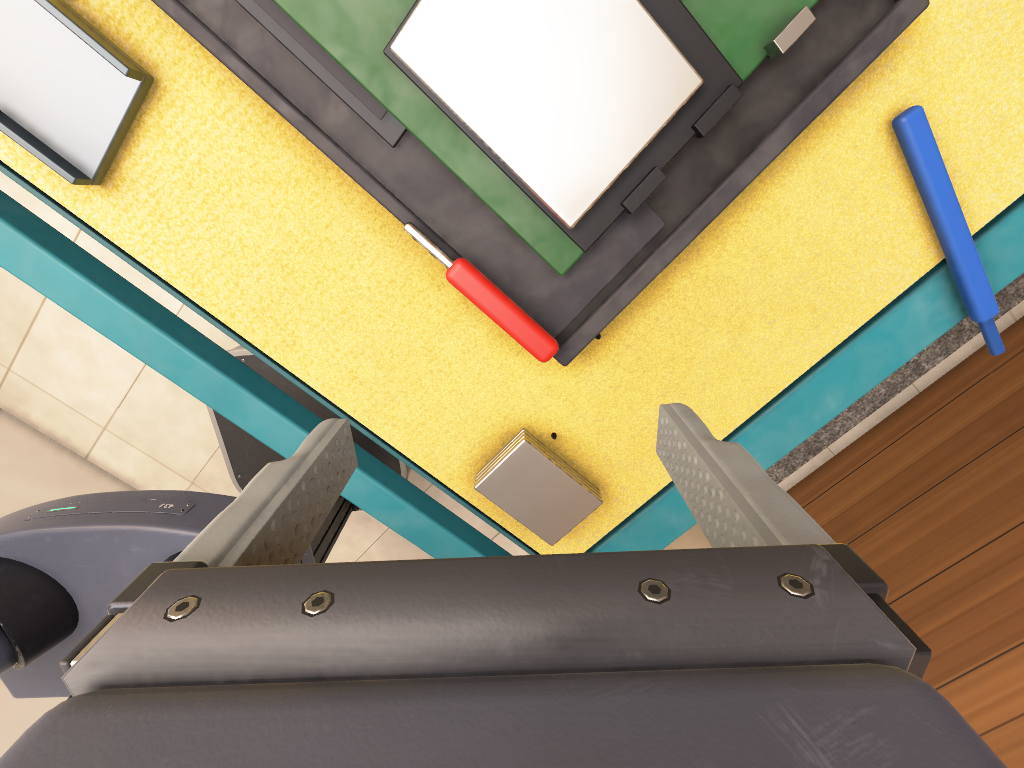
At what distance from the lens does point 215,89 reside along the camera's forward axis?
0.402 meters

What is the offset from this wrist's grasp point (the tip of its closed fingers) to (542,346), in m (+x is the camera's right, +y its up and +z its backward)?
(0.032, 0.055, -0.263)

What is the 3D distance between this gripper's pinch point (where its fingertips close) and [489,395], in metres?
0.350

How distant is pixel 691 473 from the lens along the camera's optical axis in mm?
128

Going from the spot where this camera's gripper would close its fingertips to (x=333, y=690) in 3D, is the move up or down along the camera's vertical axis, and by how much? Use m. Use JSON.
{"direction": "down", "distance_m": 0.019}

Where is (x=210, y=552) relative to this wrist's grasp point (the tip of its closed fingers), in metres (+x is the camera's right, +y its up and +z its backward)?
(-0.063, -0.018, 0.067)

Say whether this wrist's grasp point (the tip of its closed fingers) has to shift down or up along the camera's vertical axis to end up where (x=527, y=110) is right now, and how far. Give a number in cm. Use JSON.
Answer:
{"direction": "up", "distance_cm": 23.9}

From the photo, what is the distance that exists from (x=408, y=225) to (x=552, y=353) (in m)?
0.175

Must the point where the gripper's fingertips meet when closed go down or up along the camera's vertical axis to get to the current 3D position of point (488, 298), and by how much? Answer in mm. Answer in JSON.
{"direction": "up", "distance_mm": 97}

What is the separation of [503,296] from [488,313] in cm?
2.1

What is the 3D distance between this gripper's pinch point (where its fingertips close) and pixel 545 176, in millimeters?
290

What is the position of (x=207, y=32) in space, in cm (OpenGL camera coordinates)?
(-24.3, 28.0, -35.3)

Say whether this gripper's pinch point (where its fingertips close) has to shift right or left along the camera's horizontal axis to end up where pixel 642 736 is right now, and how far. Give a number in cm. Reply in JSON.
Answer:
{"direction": "right", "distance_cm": 1.7}

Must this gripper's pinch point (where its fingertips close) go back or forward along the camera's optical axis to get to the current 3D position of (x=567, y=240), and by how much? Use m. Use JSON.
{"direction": "forward", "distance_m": 0.244}

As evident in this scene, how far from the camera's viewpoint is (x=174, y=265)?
0.459 metres

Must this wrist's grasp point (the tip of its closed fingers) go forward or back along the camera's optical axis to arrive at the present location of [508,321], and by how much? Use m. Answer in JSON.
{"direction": "forward", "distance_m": 0.254}

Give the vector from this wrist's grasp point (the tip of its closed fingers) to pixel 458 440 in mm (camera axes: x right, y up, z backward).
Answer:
(-62, -49, -371)

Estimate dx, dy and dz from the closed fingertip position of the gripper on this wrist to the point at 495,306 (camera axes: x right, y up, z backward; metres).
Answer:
(-0.013, 0.091, -0.249)

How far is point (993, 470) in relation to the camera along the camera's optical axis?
42.80 inches
